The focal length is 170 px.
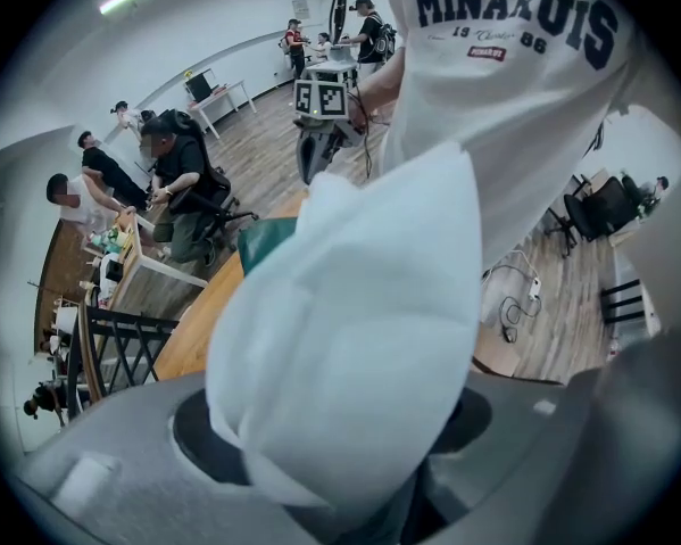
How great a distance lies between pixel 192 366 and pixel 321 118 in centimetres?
81.2

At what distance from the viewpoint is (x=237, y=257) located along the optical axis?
574 mm

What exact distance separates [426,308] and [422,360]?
0.052 feet

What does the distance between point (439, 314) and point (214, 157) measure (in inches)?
138.03

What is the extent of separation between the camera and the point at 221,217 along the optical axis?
1408 mm

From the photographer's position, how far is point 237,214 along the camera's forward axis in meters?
1.480

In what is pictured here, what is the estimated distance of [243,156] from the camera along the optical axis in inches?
78.67

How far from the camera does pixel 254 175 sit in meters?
1.812

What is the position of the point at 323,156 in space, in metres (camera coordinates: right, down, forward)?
(-0.032, -0.218, 0.288)

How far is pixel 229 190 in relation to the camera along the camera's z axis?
123.2 centimetres

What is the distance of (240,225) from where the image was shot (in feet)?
5.150

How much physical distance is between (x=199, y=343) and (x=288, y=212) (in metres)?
0.581

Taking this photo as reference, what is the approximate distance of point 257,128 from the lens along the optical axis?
2268mm

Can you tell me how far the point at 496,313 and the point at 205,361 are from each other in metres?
1.915

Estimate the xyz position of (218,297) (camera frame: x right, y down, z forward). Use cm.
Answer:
(-43.1, 8.7, 53.3)

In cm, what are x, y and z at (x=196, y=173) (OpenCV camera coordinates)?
(-96.9, -67.0, 86.3)

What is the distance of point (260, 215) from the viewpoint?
5.202ft
